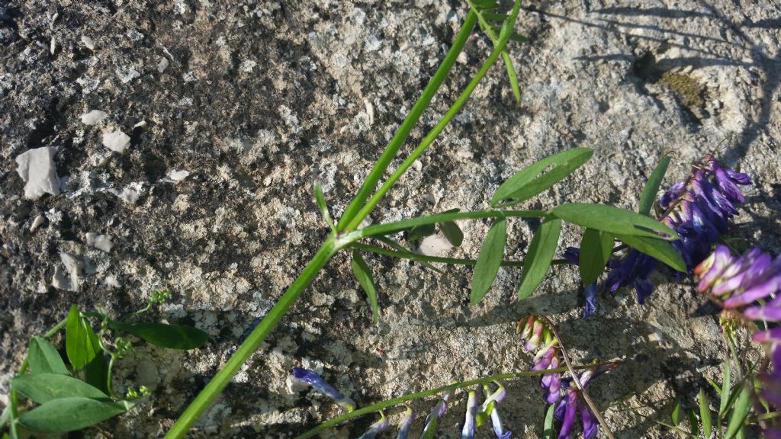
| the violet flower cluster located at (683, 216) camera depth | 218 mm. |
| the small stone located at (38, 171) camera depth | 200 mm. |
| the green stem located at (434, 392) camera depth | 198 mm. |
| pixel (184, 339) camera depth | 190 mm. |
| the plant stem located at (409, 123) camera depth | 193 mm. |
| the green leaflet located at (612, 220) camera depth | 189 mm. |
